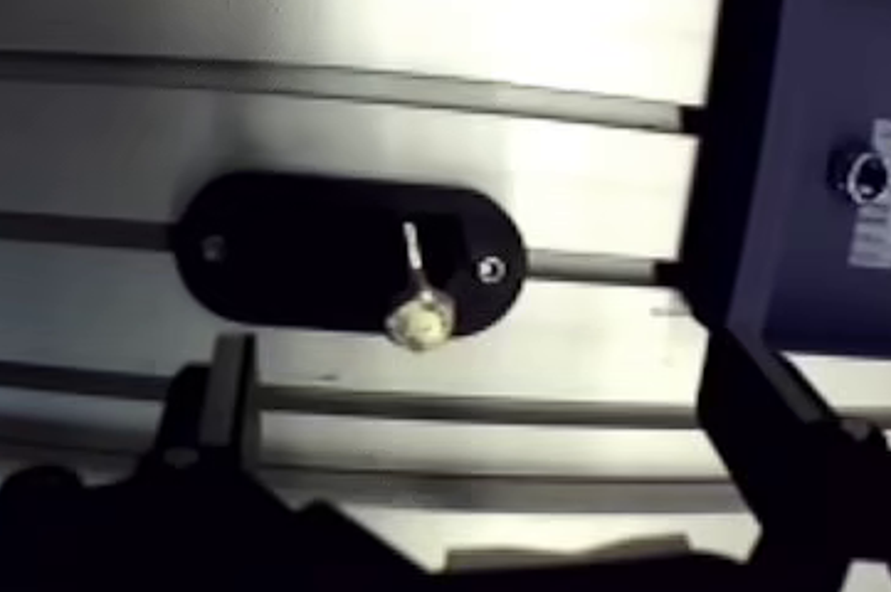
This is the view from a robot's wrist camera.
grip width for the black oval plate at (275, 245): 4.5 centimeters
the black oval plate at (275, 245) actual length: 10.6 centimeters
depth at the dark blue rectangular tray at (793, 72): 24.4 centimeters
